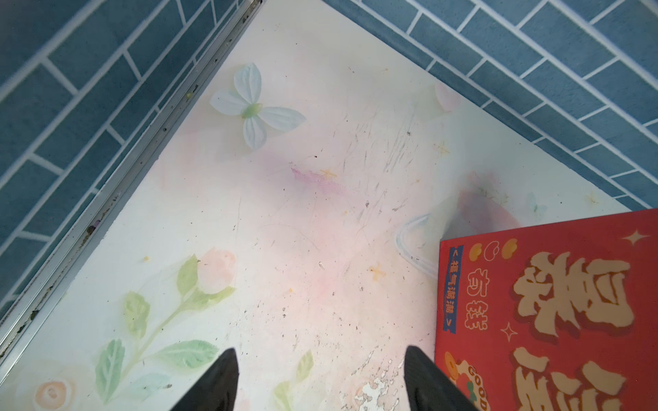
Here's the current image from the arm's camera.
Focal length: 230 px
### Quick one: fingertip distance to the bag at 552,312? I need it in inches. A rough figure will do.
8

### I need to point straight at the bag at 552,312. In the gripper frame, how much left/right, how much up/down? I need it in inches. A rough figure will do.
right: 7, down: 2

